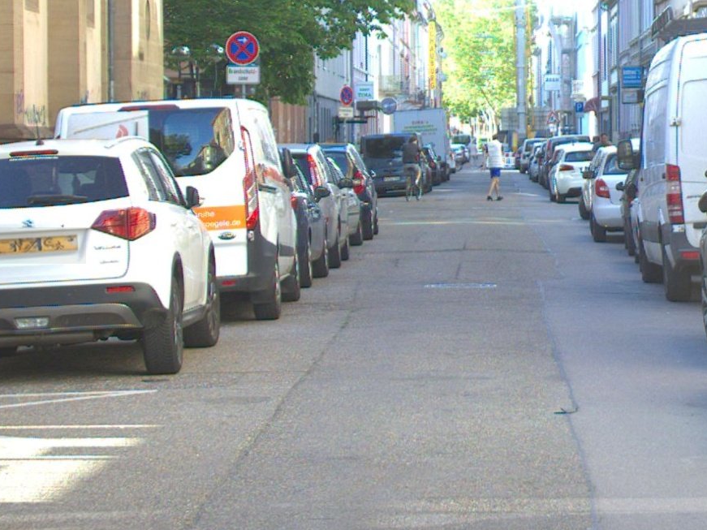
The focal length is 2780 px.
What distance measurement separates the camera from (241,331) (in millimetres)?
22354

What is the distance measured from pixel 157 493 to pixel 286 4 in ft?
146

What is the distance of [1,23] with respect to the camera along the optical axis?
37463 millimetres

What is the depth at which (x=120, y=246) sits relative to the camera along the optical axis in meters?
18.2

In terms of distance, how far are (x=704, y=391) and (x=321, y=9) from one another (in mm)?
41873

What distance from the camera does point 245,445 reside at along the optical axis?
1394cm

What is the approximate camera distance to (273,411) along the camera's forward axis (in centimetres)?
1580

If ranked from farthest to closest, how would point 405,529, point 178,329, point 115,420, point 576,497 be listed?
point 178,329, point 115,420, point 576,497, point 405,529

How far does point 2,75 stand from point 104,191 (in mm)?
19654

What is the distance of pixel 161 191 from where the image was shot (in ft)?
60.5

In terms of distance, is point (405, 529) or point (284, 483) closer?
point (405, 529)

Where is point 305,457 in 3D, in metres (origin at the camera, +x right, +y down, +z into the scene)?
(-0.23, 0.92, 13.52)

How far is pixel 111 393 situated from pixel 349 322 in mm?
6246

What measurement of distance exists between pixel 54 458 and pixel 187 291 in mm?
4866

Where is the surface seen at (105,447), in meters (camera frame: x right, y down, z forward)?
(-1.23, 0.90, 14.00)

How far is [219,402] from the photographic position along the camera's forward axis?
16308 mm

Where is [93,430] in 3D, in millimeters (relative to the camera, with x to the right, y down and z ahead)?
(-1374, 869, 14880)

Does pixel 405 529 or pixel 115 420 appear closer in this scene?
pixel 405 529

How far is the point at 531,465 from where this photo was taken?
43.1 ft

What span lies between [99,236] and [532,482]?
6323 mm

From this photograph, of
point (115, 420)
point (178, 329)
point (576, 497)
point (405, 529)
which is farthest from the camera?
point (178, 329)

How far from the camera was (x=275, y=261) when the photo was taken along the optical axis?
24.0 meters
